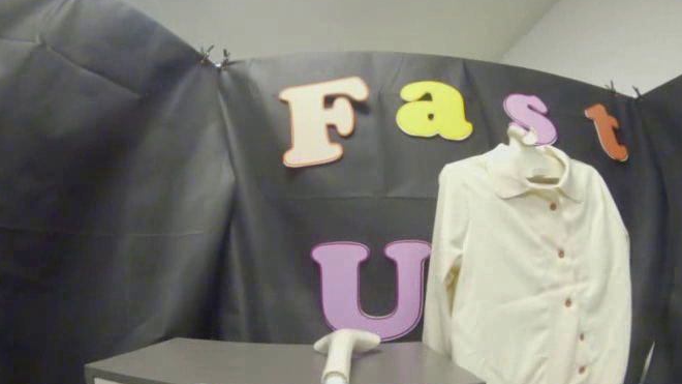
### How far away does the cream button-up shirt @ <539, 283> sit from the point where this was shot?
48.7 cm

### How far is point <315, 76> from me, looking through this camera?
106.0 cm

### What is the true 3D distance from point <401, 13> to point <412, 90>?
158.6 cm

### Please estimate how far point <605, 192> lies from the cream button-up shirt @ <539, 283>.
32.9 cm

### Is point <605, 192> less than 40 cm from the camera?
No

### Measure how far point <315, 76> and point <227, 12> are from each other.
152.3 cm

